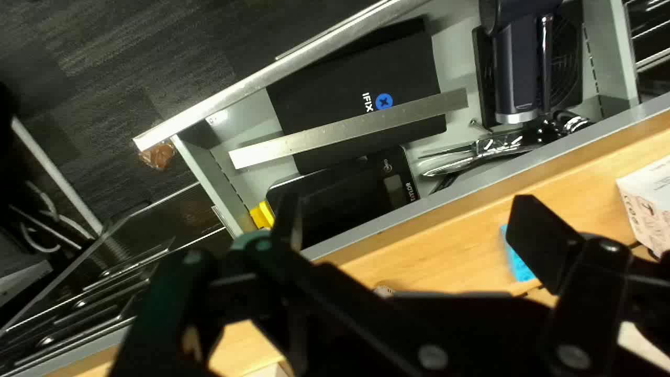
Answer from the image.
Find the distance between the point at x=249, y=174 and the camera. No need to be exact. 533mm.
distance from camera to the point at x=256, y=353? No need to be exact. 461mm.
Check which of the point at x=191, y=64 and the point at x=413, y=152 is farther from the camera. The point at x=191, y=64.
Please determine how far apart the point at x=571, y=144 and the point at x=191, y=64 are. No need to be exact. 1107mm.
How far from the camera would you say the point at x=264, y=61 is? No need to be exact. 1204mm.
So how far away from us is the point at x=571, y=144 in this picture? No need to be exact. 439mm.
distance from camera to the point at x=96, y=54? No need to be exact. 1189mm.
